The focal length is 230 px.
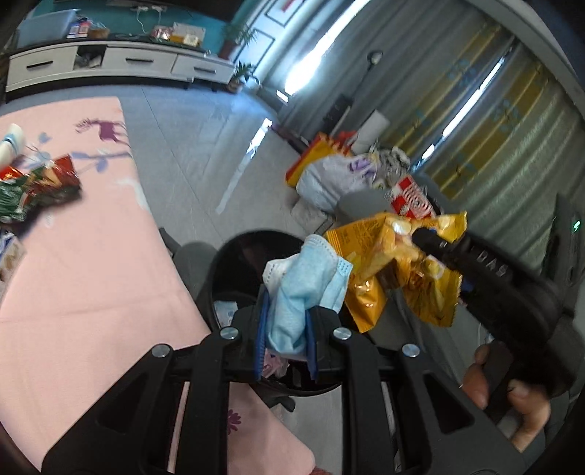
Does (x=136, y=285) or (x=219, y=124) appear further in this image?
(x=219, y=124)

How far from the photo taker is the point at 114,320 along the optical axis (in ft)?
0.441

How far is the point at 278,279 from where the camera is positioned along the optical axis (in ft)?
0.360

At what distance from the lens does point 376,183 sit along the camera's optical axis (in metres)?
1.151

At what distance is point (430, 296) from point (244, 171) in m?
1.122

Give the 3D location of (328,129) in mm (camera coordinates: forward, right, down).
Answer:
(1619, 351, -839)

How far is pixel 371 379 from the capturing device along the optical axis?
5.0 cm

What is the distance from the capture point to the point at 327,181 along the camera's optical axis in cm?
92.4

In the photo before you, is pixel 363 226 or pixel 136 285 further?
pixel 363 226

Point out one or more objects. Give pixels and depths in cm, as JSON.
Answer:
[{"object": "chip bag", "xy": [398, 270], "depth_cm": 14.7}, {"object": "pink tablecloth", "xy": [91, 255], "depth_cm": 15.1}, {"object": "black round trash bin", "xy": [233, 251], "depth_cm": 26.5}, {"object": "light blue face mask", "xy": [303, 285], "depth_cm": 10.1}]

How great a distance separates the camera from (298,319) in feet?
0.302

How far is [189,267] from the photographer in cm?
38.9

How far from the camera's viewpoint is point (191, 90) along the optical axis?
1.531 meters

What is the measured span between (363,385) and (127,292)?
191mm

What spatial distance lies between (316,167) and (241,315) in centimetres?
93.7

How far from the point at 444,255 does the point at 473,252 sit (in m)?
0.036

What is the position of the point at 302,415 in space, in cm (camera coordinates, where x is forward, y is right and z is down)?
(52.1, 5.5, 55.4)

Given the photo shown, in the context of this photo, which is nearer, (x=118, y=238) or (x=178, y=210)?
(x=118, y=238)
